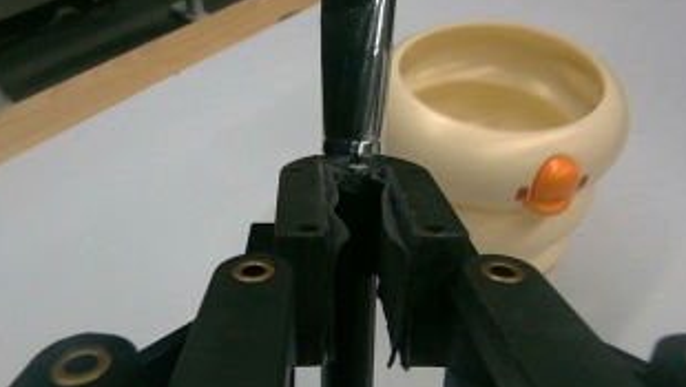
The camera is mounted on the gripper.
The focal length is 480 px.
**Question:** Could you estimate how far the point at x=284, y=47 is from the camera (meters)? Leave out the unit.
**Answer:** 0.413

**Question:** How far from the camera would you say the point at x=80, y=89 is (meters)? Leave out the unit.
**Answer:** 0.403

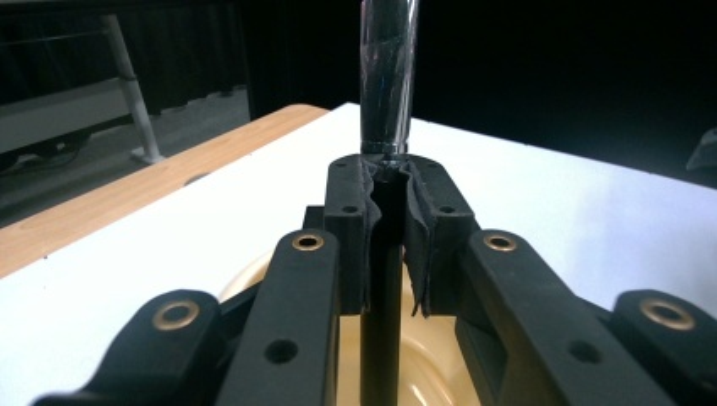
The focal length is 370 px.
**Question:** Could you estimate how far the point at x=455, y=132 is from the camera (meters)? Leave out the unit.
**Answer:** 0.479

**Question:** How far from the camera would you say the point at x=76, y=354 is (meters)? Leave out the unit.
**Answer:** 0.201

